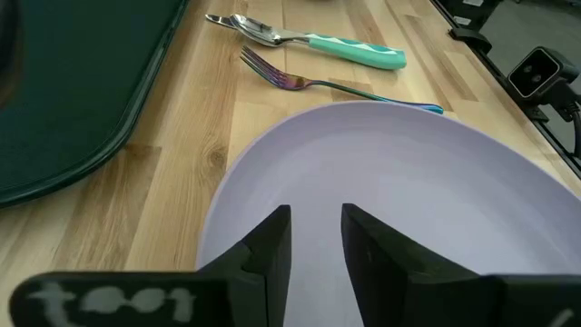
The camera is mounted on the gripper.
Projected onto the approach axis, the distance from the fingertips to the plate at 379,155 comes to 5 inches.
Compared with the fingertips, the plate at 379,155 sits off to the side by 2 inches right.
